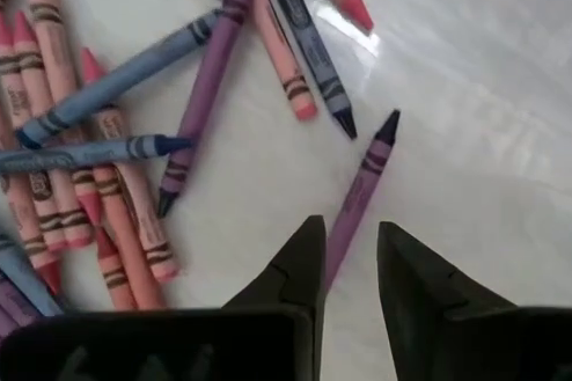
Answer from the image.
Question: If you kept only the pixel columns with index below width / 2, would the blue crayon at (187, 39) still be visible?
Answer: Yes

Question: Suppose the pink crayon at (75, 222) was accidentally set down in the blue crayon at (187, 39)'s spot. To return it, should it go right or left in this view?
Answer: Left

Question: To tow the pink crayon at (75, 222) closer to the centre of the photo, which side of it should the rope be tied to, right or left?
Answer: Right

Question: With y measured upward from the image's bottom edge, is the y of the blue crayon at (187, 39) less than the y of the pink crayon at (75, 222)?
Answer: No

